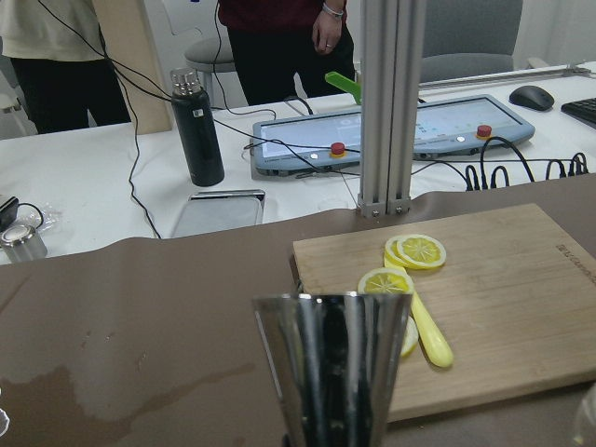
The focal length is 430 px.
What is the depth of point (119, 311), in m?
0.495
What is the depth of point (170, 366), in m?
0.433
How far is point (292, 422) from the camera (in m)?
0.129
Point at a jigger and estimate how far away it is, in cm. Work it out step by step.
Location: (331, 345)
Endpoints: (270, 369), (397, 369)
Span in the image = 397 - 270 = 127 px
Physical span: about 3.7 cm
Depth = focal length * physical span / span in the image = 430 * 3.7 / 127 = 12.5 cm
